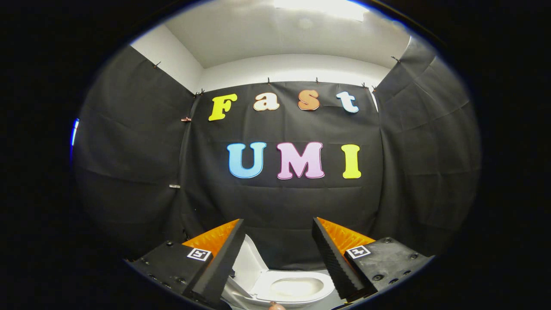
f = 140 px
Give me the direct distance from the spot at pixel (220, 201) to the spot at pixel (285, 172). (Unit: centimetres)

57.0 cm

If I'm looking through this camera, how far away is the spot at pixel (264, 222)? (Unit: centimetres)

93.8 cm

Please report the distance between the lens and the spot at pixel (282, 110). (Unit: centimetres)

123.8 cm

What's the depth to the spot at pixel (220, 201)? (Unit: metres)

0.996 m

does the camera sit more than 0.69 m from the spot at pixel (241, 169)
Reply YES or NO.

YES

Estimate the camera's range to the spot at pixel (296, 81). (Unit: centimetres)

137.6 cm

